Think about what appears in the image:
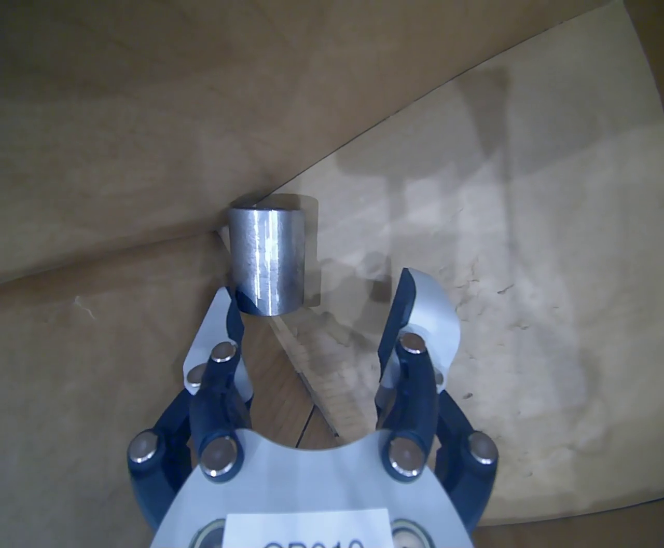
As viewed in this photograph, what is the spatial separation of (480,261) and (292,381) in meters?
0.143

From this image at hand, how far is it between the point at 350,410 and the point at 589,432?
0.481ft

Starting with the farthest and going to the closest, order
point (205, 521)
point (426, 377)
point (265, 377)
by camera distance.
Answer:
1. point (265, 377)
2. point (426, 377)
3. point (205, 521)

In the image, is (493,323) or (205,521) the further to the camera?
(493,323)

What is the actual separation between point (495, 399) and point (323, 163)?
171 mm

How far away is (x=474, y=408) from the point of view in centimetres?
15.0

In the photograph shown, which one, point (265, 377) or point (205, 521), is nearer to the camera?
point (205, 521)

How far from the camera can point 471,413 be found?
0.151m

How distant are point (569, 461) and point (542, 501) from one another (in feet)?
0.136

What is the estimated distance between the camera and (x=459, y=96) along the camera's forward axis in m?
0.112

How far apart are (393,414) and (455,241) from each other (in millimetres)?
96

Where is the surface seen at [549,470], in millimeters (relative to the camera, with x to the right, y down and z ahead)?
(146, 125, 146)

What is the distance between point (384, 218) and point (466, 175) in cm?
4.5

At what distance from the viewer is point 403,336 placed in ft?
0.279

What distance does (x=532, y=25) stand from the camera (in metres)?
0.089

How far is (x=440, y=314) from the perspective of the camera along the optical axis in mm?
89

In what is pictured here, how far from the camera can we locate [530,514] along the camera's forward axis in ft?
0.524

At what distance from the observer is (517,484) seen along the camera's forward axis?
156 millimetres

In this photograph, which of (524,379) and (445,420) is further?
(524,379)

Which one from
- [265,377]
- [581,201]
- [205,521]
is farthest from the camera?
[265,377]

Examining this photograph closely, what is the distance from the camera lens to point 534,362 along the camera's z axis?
0.131 meters

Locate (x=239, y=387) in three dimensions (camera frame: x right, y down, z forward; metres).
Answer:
(-0.029, 0.039, 0.085)

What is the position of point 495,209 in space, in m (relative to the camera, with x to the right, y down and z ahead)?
(0.085, -0.032, 0.119)
